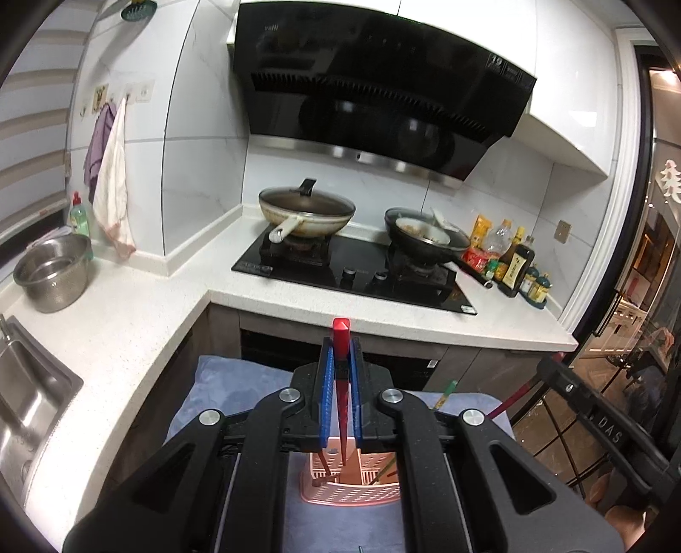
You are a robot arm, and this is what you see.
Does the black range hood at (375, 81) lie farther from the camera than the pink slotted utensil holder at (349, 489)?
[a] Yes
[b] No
[a] Yes

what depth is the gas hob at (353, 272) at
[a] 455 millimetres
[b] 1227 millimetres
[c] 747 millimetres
[c] 747 millimetres

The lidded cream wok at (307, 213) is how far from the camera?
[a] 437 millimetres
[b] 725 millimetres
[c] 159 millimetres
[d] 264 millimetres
[b] 725 millimetres

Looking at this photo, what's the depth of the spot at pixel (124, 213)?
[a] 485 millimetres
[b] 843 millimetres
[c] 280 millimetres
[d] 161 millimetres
[a] 485 millimetres

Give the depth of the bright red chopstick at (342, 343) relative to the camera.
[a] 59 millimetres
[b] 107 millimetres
[b] 107 millimetres

